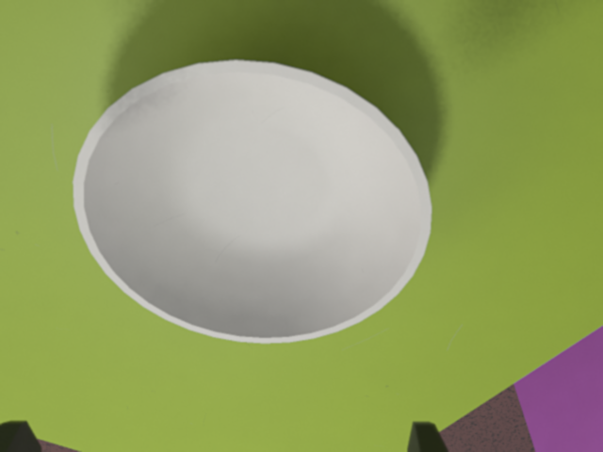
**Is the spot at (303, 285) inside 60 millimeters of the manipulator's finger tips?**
No

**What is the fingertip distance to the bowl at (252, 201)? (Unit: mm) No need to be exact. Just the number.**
94

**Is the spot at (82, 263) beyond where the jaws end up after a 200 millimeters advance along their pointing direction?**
No

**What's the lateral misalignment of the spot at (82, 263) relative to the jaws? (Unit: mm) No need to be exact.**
left 74

